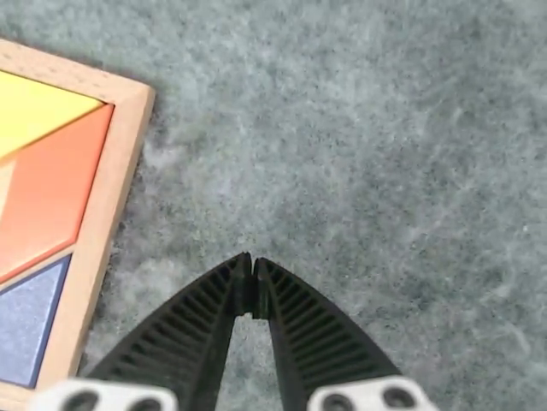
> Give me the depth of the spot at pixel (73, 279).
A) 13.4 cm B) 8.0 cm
A
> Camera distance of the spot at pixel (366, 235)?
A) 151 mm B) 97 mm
A
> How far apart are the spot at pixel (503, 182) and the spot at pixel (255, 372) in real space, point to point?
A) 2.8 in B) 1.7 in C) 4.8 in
C
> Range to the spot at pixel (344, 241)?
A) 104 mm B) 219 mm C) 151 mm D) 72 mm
C
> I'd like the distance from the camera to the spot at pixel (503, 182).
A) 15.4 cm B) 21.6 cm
A
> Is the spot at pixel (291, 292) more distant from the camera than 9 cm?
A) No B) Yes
B
